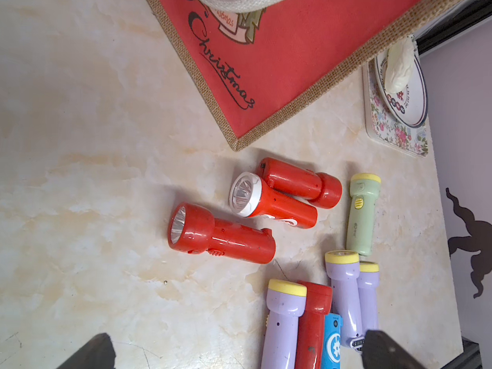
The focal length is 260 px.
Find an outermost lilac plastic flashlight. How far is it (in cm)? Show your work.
Location: (286, 295)
Edge pixels: (264, 341), (296, 344)
Apparent size = sqrt((296 - 264)^2 + (344 - 341)^2) = 32 px
Real size: about 3.6 cm
Distance from the camera = focal length * real size / apparent size = 260 * 3.6 / 32 = 29.2 cm
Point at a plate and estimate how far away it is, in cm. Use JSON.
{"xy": [406, 102], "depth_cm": 58.4}
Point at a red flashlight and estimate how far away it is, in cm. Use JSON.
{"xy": [317, 187], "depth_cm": 35.4}
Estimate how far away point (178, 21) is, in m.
0.291
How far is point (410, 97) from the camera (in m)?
0.593
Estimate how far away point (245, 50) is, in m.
0.249
